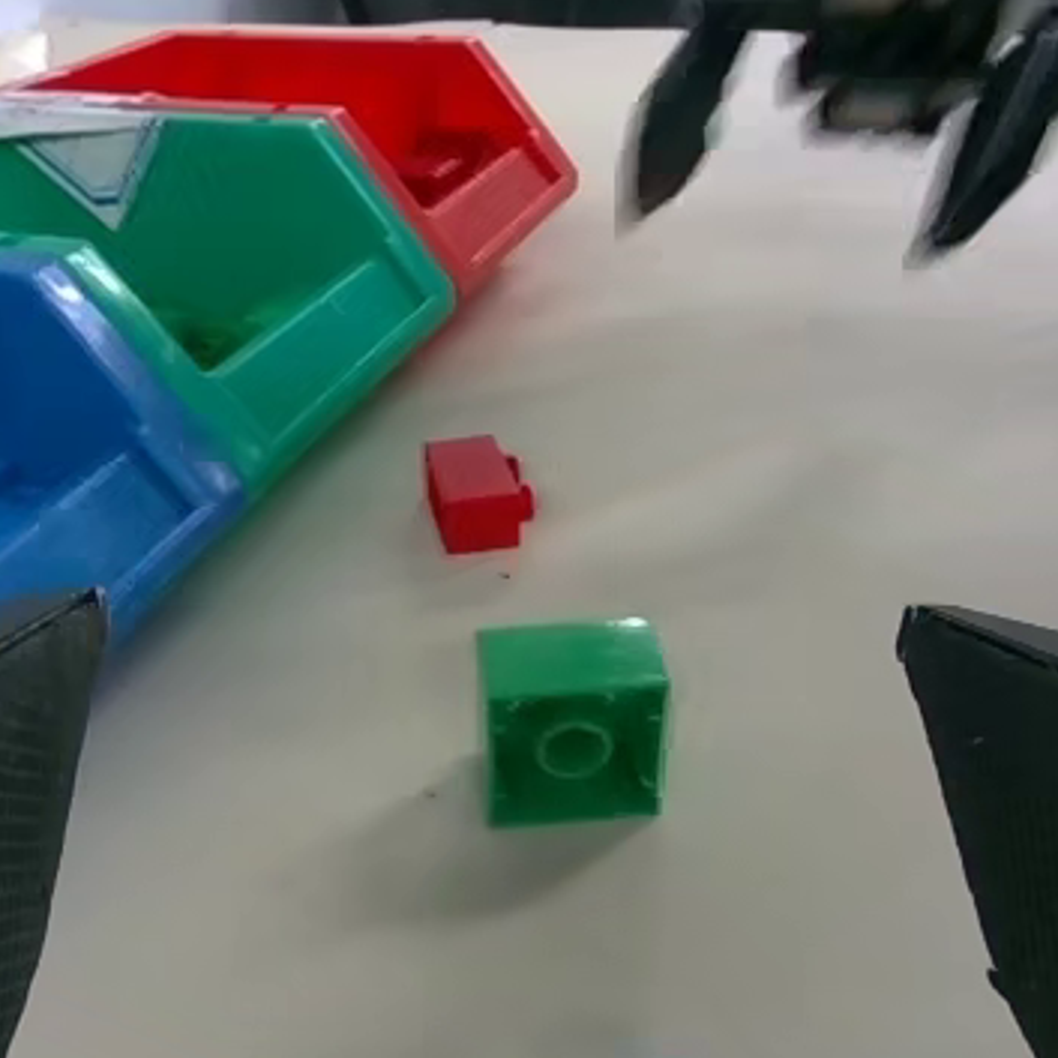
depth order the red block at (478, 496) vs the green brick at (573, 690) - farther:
red block
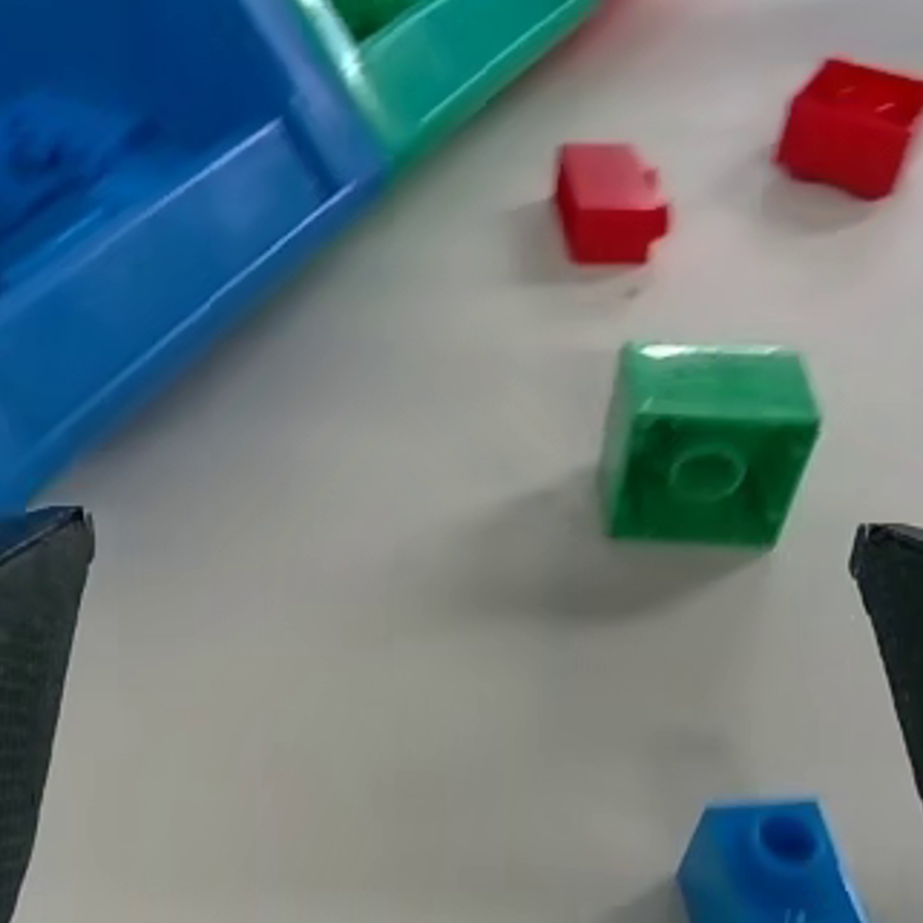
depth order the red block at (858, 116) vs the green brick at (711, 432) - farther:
red block
